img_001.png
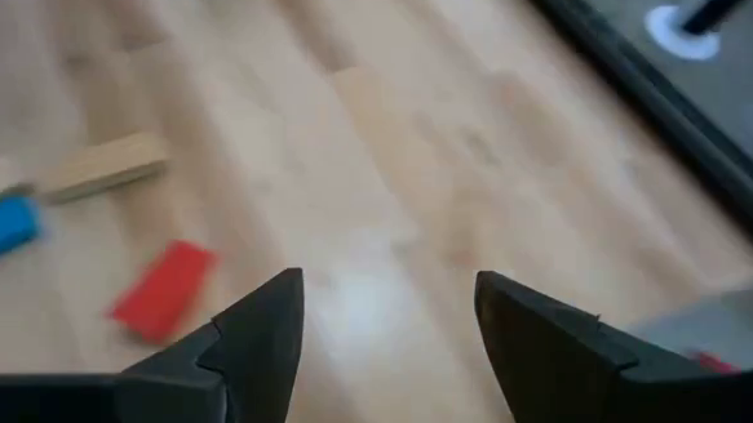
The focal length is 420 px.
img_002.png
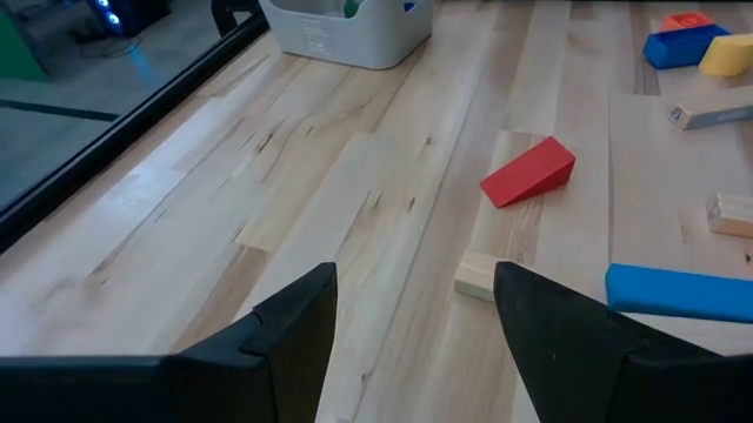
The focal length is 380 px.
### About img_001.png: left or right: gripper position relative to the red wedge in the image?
right

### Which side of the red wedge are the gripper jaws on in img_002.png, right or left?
left

